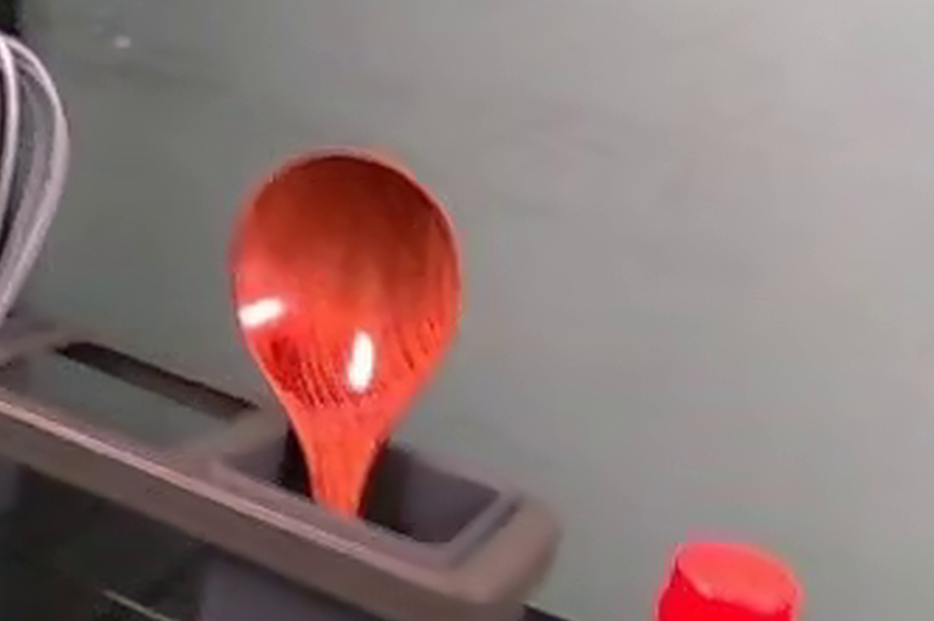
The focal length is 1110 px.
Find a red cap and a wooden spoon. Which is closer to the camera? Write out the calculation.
Red cap: at (727, 605), depth ≈ 23.2 cm
Wooden spoon: at (347, 276), depth ≈ 29.2 cm
Compare the depths: 23.2 < 29.2
Answer: red cap
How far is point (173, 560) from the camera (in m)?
0.507
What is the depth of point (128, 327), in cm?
93.7
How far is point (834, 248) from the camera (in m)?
0.756
